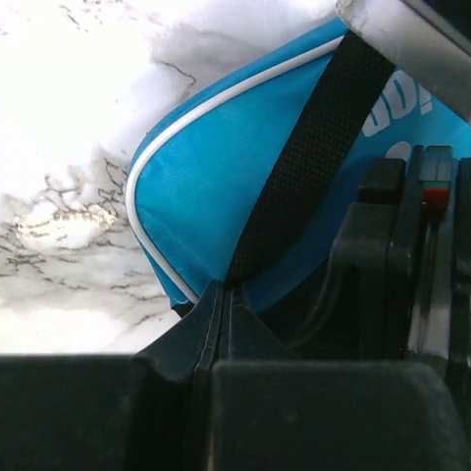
How far is the black strap located at (348,88) in front of your fingers, counting only the gripper's forward direction in millimeters? A rough figure will do. Number only.
31
Where is the black strap located at (348,88) left-right relative to the gripper fingers, and how far in millimeters? A rough figure will do.
39 to the right
